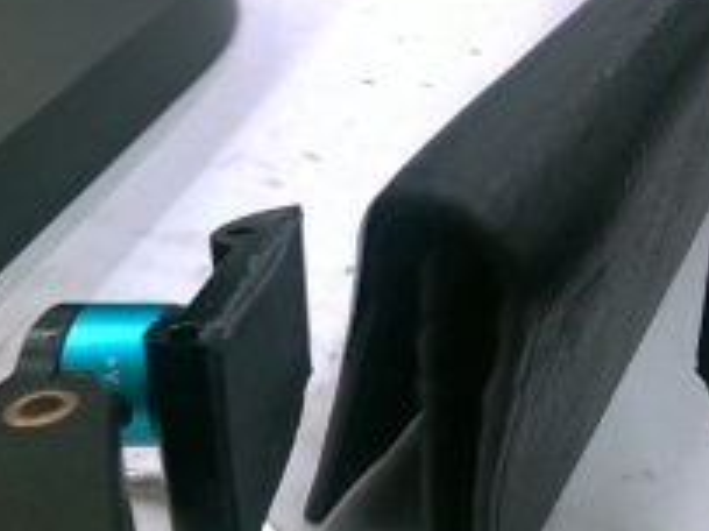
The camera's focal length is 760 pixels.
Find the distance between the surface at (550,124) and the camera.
about 8.6 cm
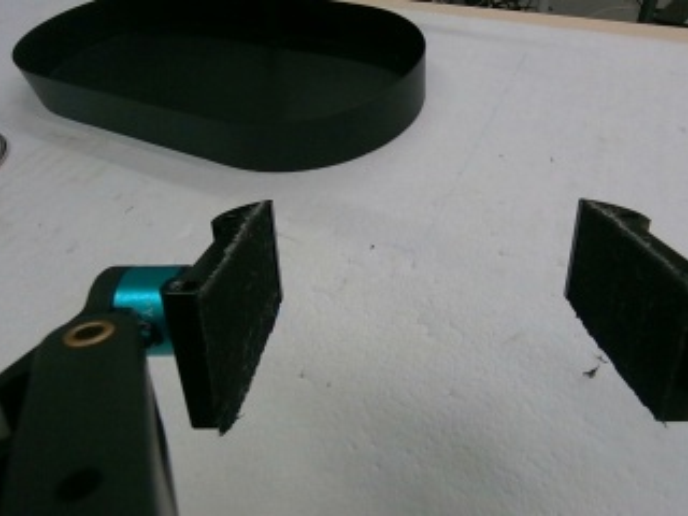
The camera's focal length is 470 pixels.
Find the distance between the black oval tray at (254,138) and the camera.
about 23.8 cm
